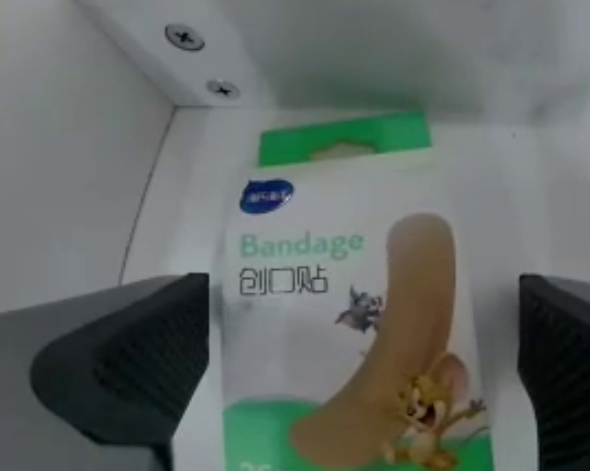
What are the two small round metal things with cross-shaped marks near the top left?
They are screws.
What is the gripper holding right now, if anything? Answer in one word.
Nothing
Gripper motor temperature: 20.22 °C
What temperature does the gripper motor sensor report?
The gripper motor temperature is 20.22 °C.
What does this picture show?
A white and green box of bandages with cartoon characters on it lies in a white compartment between two black gripper fingers.
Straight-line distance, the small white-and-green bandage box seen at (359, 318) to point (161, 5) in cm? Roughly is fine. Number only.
12
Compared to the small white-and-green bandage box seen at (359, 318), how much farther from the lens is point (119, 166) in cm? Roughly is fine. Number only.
3
